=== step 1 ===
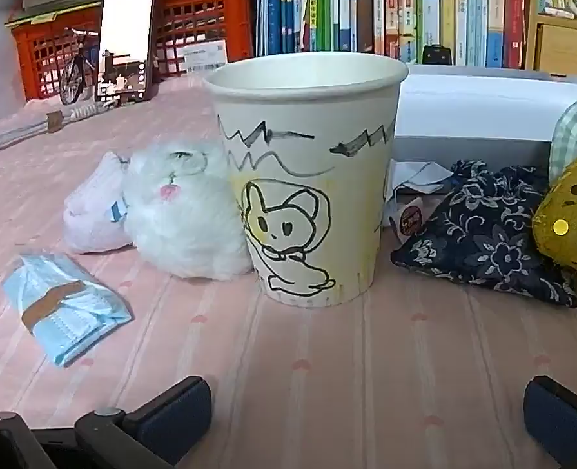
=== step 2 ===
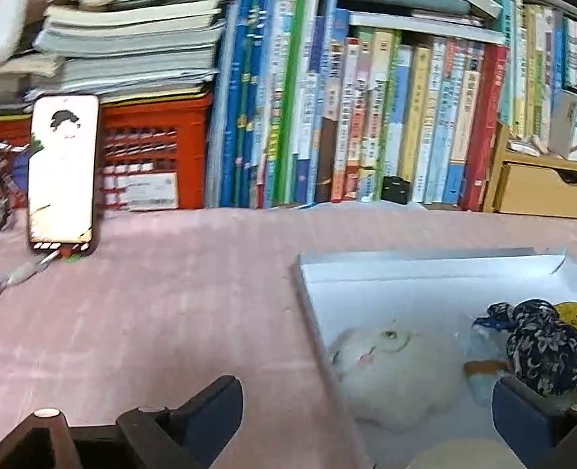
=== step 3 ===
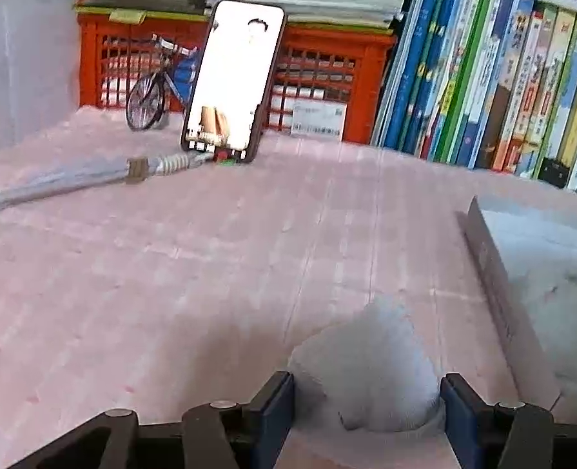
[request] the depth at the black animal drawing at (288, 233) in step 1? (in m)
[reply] As far as I can tell, the black animal drawing at (288, 233) in step 1 is 0.17 meters from the camera.
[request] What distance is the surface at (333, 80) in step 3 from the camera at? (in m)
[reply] The camera is separated from the surface at (333, 80) in step 3 by 0.51 meters.
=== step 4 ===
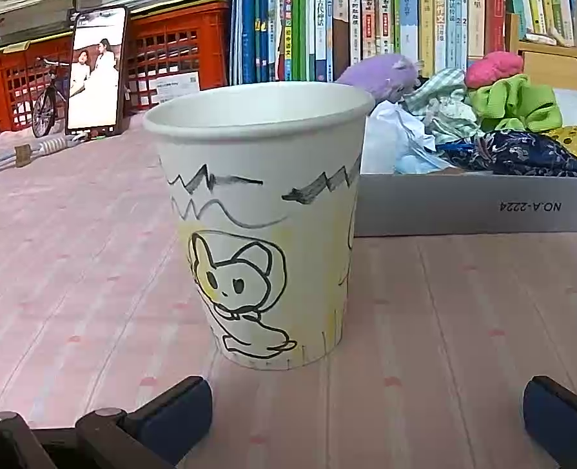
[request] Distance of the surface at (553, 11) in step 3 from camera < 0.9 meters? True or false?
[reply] True.
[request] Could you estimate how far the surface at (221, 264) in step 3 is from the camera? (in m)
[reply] The depth at the surface at (221, 264) in step 3 is 0.31 meters.
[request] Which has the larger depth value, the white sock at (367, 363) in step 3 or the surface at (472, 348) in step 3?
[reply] From the camera's viewpoint, the farther of the white sock at (367, 363) in step 3 and the surface at (472, 348) in step 3 is the surface at (472, 348) in step 3.
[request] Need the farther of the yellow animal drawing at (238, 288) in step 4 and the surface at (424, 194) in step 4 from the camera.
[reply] Between the surface at (424, 194) in step 4 and the yellow animal drawing at (238, 288) in step 4, the one that lies farther from the camera is the surface at (424, 194) in step 4.
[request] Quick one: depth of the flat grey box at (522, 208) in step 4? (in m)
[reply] The z-distance from the camera to the flat grey box at (522, 208) in step 4 is 0.23 meters.
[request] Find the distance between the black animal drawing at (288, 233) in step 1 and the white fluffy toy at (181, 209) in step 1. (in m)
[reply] In the real scene, the black animal drawing at (288, 233) in step 1 and the white fluffy toy at (181, 209) in step 1 are separated by 0.05 meters, point to point.
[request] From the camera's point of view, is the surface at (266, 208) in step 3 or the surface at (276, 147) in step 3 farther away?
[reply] Of the surface at (276, 147) in step 3 and the surface at (266, 208) in step 3, the more remote from the camera is the surface at (276, 147) in step 3.
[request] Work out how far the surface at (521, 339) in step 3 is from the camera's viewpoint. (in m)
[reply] Along the camera's viewing axis, the surface at (521, 339) in step 3 is 0.24 meters out.
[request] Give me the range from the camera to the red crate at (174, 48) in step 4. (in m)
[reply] The depth of the red crate at (174, 48) in step 4 is 0.57 meters.
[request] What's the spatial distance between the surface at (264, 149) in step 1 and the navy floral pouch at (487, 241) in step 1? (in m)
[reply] The distance from the surface at (264, 149) in step 1 to the navy floral pouch at (487, 241) in step 1 is 0.09 meters.
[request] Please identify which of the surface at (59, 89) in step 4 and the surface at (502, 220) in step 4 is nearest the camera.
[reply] Between the surface at (59, 89) in step 4 and the surface at (502, 220) in step 4, the one that comes first in depth is the surface at (502, 220) in step 4.
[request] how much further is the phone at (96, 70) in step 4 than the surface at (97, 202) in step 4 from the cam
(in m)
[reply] Relative to the surface at (97, 202) in step 4, the phone at (96, 70) in step 4 is further back by 0.20 meters.
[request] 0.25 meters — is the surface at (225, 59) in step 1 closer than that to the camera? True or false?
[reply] False.
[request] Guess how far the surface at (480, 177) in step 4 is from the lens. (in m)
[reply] Along the camera's viewing axis, the surface at (480, 177) in step 4 is 0.23 meters out.
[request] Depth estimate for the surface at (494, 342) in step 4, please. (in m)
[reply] The picture puts the surface at (494, 342) in step 4 at a depth of 0.17 meters.
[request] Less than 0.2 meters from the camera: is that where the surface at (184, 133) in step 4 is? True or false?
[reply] True.
